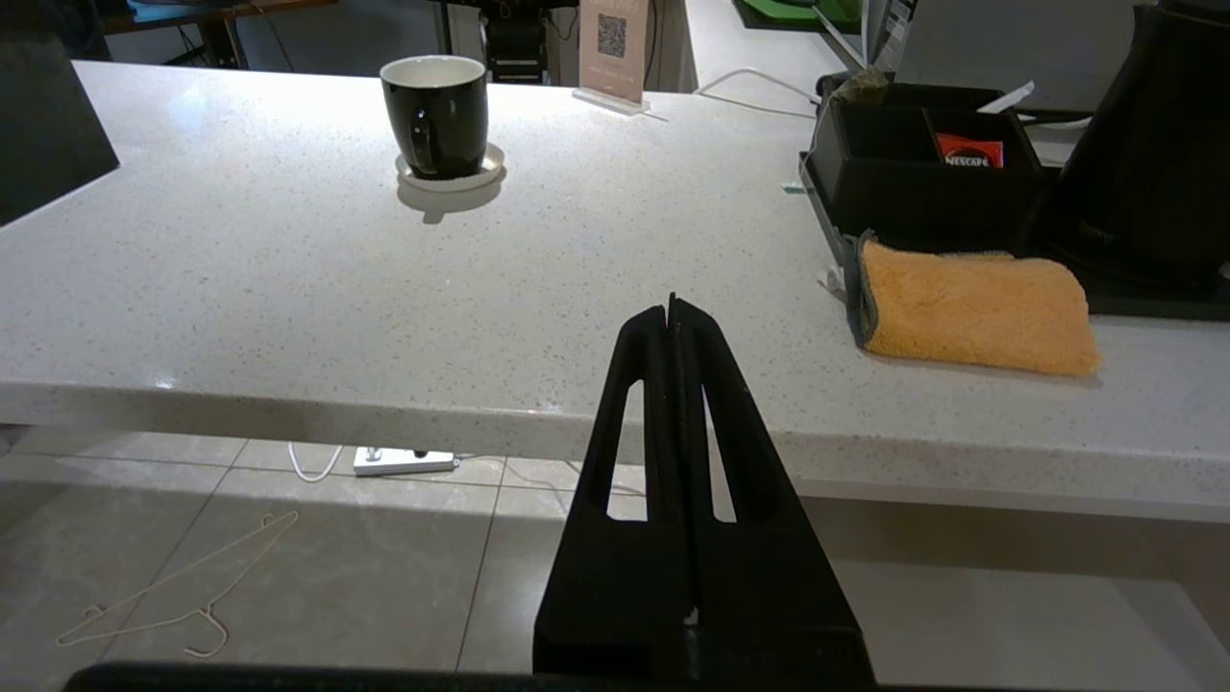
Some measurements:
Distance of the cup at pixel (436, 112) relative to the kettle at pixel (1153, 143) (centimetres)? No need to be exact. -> ~55 centimetres.
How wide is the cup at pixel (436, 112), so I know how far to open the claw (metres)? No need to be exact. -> ~0.08 metres.
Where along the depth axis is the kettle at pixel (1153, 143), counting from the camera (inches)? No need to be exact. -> ~18 inches.
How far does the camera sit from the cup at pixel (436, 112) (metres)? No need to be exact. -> ~0.51 metres.
